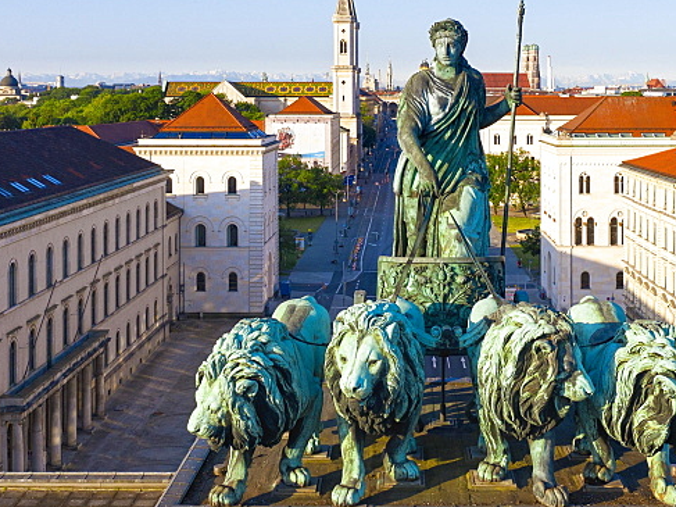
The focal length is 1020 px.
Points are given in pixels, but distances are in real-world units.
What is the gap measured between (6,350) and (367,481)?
107ft

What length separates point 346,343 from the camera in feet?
53.3

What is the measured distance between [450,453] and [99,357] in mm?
40846

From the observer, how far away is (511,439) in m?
18.3

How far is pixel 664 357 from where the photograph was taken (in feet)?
51.5

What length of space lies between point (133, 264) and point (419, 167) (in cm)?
4842

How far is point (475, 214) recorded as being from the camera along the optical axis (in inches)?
808

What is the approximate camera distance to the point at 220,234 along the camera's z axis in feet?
260

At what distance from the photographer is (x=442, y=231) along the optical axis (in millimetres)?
20590

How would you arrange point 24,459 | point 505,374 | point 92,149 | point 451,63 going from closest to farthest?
point 505,374
point 451,63
point 24,459
point 92,149

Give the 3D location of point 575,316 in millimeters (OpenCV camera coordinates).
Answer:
(4446, 1176, 18931)

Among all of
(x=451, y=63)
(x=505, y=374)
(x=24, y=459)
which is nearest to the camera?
(x=505, y=374)

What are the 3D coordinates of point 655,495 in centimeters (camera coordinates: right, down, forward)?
(493, 374, 1580)

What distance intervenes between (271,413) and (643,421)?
5743mm

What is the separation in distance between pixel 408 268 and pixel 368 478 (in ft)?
15.3

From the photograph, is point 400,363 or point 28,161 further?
point 28,161

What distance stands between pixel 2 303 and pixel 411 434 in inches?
1275

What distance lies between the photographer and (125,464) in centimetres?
4945

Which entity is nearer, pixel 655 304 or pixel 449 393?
pixel 449 393

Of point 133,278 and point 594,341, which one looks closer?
point 594,341

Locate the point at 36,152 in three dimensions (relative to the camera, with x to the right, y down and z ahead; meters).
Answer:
(-16.51, -5.65, 57.55)

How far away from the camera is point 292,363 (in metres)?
16.7

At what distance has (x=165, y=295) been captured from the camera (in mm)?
75608
